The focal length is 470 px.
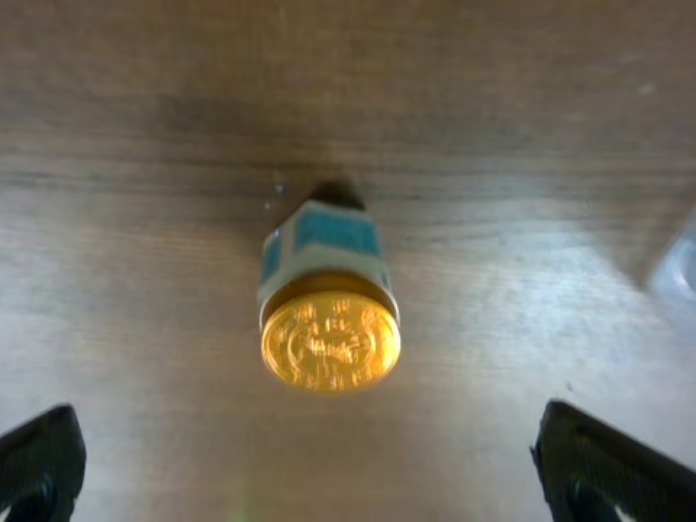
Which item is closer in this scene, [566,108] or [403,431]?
[566,108]

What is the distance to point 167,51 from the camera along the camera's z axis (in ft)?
0.441

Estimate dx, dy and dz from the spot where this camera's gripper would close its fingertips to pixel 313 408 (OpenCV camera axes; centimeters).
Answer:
(-0.9, 3.6, 12.8)

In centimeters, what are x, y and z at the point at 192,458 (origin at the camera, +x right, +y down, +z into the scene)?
(-8.2, 10.3, 23.9)

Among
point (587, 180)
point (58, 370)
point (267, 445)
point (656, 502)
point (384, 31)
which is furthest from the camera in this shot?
point (267, 445)

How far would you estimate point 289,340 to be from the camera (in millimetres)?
127

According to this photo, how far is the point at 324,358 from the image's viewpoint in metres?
0.131

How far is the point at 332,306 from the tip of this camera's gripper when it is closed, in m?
0.036

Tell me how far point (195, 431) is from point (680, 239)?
224 mm

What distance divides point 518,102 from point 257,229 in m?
0.095

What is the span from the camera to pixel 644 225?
179 millimetres

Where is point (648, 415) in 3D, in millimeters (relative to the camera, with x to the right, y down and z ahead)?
(148, 76, 241)

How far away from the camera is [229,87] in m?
0.141

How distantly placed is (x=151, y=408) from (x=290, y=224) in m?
0.125

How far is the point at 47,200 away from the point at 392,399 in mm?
166

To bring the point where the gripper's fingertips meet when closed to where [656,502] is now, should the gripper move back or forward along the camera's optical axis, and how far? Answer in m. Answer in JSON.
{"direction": "back", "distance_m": 0.028}

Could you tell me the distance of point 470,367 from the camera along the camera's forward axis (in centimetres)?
21.4

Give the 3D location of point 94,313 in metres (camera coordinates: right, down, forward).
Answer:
(-0.102, 0.021, 0.183)

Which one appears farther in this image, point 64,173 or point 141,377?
point 141,377

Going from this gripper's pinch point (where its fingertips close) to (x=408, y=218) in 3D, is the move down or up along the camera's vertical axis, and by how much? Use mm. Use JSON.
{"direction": "up", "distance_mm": 49}

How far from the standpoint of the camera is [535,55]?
0.144 meters

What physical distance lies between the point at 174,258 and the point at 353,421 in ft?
0.389

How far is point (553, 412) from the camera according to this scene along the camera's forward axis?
0.093 meters

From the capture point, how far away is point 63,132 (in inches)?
5.67

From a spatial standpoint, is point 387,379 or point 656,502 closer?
point 656,502

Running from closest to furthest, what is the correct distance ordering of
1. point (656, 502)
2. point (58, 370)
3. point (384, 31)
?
point (656, 502)
point (384, 31)
point (58, 370)

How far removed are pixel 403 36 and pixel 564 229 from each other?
9.1 centimetres
